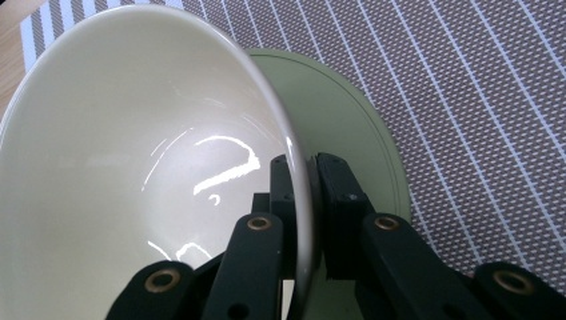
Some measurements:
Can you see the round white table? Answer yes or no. No.
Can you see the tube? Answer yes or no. No.
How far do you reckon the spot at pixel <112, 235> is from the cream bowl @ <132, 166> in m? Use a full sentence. The distance separating the spot at pixel <112, 235> and the cream bowl @ <132, 166> is roughly 0.042 m.
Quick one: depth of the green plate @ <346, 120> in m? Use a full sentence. From the viewpoint of this photo, the green plate @ <346, 120> is 0.126 m away.
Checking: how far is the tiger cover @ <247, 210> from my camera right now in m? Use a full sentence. There isn't a tiger cover in this view.
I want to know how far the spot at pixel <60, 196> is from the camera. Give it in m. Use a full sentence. The spot at pixel <60, 196> has a depth from the camera of 0.161 m.
